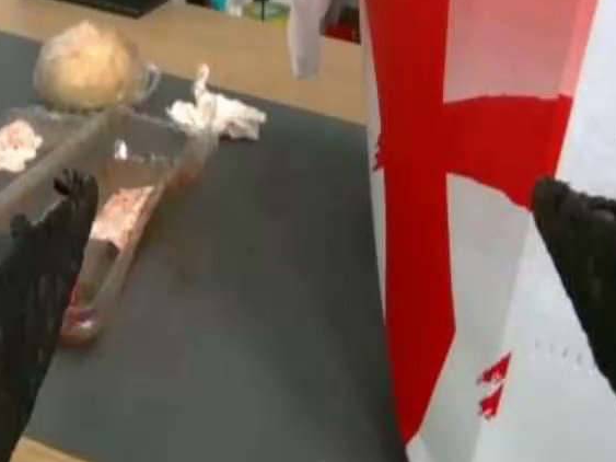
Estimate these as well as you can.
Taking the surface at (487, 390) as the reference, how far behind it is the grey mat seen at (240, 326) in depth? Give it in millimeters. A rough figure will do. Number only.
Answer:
127
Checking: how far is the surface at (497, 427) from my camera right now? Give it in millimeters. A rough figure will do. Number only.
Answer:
212
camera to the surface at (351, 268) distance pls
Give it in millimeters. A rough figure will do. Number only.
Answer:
399
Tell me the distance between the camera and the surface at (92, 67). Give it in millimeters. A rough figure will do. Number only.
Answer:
463
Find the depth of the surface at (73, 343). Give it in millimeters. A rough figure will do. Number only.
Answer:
299
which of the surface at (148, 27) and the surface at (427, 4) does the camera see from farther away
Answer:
surface at (148, 27)
